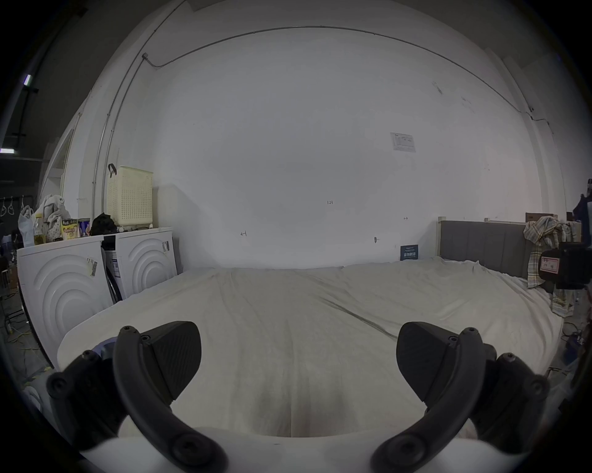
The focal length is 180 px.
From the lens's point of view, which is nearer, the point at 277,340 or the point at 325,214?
the point at 277,340

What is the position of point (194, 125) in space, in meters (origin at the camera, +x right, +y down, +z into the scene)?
(-0.915, -1.000, 1.199)

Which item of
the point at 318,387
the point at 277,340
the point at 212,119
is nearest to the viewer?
the point at 318,387

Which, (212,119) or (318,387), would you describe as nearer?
(318,387)

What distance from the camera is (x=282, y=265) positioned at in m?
1.270

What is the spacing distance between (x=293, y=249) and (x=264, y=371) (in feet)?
3.160

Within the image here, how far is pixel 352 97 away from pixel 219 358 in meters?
1.792

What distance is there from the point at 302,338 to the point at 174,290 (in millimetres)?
728

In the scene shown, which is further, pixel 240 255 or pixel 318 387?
pixel 240 255

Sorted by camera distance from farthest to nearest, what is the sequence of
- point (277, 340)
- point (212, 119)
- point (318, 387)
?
point (212, 119) > point (277, 340) > point (318, 387)

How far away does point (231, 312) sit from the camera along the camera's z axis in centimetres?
58.3

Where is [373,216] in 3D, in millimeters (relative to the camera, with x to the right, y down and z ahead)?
(565, -154, 1210)

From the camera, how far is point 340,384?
272mm

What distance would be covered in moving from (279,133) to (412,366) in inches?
56.12

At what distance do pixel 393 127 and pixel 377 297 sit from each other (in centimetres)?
134.2

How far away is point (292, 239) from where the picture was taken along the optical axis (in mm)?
1251

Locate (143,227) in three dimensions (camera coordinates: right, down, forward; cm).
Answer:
(-123.9, -7.7, 106.9)

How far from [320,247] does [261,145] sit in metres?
0.885

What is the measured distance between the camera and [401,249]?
1.217 meters

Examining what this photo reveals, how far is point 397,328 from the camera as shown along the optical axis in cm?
42.4

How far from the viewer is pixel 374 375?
0.280 m

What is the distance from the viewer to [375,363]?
0.316 metres

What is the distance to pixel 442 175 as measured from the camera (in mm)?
1137
